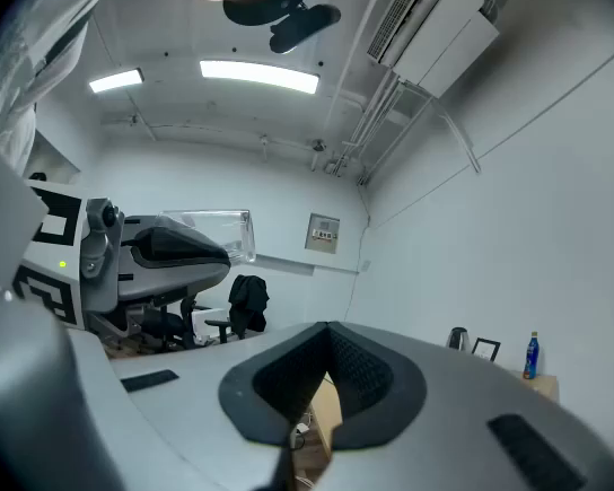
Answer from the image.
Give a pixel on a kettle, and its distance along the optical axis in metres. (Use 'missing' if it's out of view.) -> (457, 340), 0.7 m
